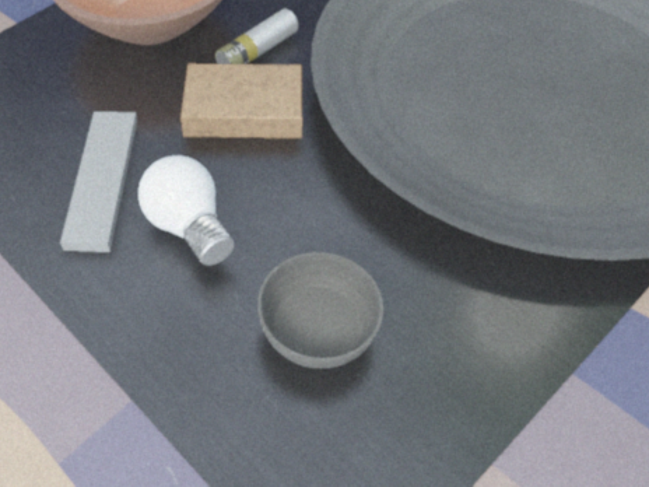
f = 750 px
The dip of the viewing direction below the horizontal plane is 55°.
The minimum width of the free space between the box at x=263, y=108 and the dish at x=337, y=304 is 0.08 metres.
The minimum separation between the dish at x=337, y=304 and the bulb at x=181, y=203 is 0.02 metres.
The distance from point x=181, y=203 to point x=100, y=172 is 0.06 metres.
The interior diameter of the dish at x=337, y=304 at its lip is 0.05 metres.
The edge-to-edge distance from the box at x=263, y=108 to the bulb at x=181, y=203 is 0.03 metres.
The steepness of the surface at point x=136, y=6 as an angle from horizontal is 0°.
